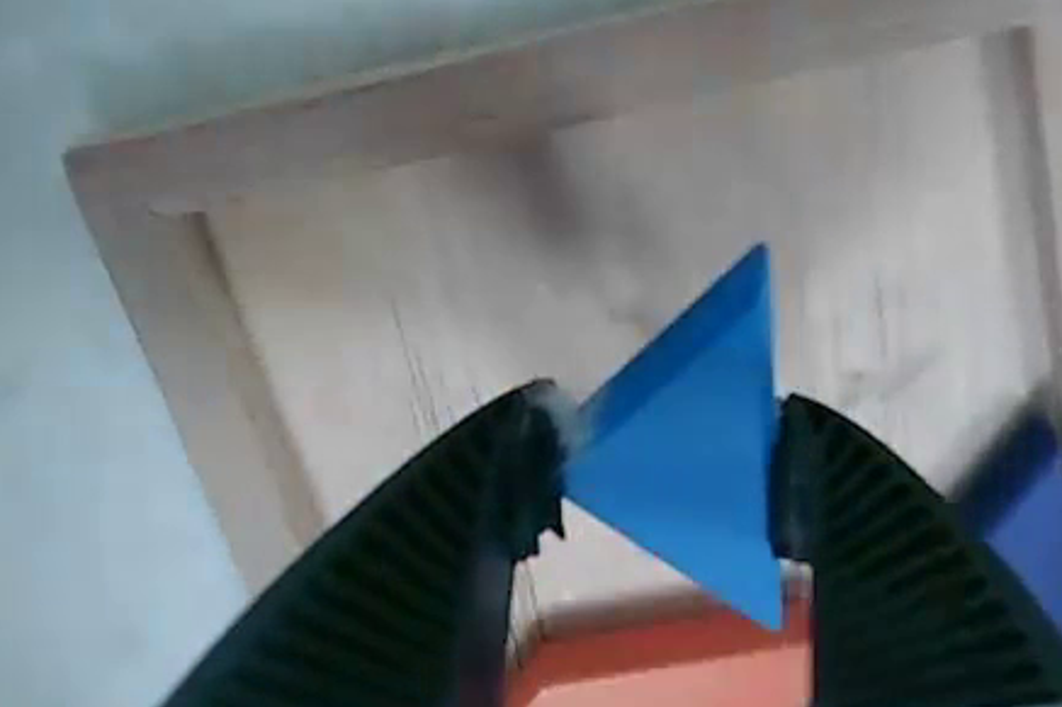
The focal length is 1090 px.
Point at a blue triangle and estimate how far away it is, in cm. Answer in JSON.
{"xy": [671, 462], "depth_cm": 11.5}
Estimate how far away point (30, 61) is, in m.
0.125
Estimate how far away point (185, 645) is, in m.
0.158
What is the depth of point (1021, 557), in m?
0.146
